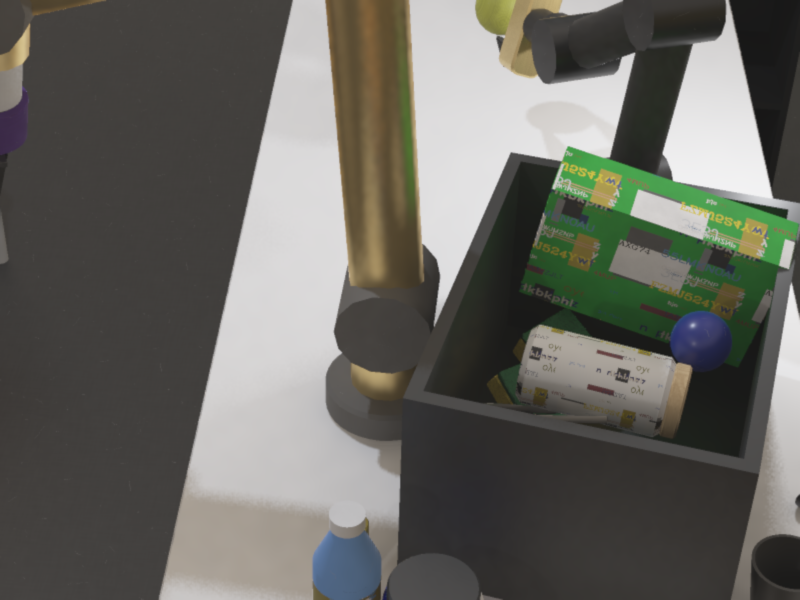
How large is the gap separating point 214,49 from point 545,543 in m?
2.410

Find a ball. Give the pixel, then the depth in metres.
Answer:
[701,341], 1.481 metres

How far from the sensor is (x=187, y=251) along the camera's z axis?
304.5cm

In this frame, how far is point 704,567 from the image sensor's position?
1.389 metres

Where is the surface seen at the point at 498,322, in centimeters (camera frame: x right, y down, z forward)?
(10.5, 2.4, 172.8)

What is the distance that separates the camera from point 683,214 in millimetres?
1550

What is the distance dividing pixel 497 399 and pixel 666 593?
0.880 ft

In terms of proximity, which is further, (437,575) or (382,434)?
(382,434)

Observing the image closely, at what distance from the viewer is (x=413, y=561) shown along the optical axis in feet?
4.505

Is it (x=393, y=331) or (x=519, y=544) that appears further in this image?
(x=393, y=331)

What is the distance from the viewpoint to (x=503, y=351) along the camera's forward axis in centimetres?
175.9

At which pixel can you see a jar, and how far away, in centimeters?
(603,381), 146.4 centimeters

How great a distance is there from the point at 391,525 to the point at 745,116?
89.1 centimetres

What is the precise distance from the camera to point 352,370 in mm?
1651

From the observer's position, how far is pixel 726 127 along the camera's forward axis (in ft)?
7.005

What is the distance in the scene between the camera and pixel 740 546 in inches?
53.64

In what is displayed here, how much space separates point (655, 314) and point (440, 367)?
0.295m

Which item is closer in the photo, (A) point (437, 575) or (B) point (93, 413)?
(A) point (437, 575)

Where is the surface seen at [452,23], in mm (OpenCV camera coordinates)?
(76, -399, 2338)
